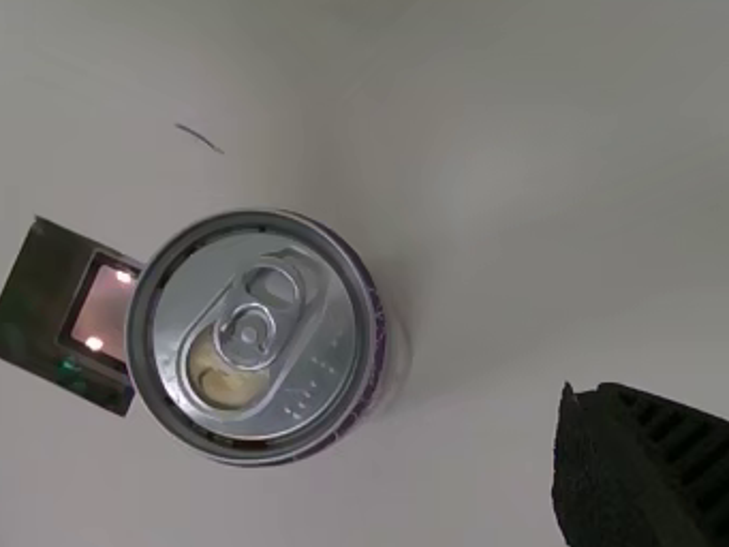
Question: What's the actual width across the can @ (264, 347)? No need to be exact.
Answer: Probably around 6 centimeters.

